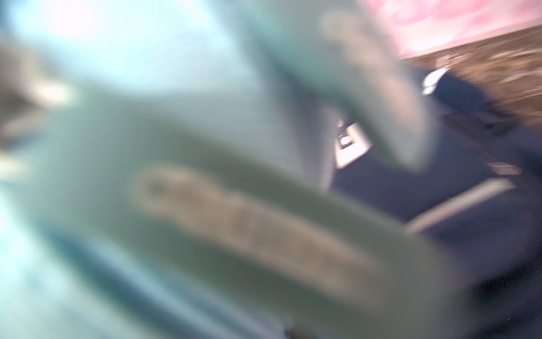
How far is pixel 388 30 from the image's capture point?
1.440 feet

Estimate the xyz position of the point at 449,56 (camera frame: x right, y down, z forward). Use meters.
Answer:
(0.348, -0.206, 0.366)

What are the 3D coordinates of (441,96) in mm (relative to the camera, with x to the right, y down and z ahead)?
(254, -102, 279)

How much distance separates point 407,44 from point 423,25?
44 millimetres

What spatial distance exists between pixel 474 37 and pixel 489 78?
0.114 metres

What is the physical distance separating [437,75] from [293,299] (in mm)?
384

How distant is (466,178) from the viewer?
0.582 feet

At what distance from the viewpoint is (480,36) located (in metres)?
0.351

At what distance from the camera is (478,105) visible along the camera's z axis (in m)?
0.249

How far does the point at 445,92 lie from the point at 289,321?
365 millimetres

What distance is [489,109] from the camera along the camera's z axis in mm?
239

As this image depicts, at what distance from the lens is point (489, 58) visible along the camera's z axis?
1.041 feet

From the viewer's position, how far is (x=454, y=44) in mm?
374

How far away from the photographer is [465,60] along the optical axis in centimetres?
34.2

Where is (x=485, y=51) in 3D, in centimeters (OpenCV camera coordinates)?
(37.5, -19.2, 32.7)

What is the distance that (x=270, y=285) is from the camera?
59 mm
